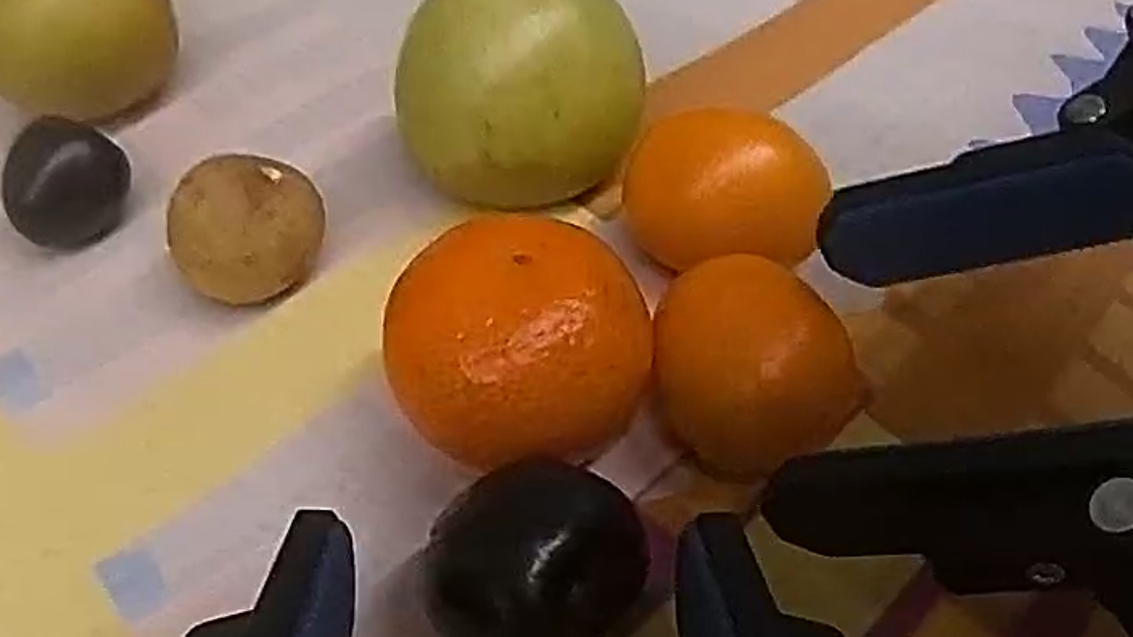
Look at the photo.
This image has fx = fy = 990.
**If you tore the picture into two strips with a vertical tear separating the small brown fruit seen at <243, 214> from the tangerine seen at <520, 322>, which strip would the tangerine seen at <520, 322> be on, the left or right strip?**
right

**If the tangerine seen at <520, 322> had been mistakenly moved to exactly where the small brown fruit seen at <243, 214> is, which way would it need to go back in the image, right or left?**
right

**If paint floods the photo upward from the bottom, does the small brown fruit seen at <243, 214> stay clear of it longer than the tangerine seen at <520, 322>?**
yes

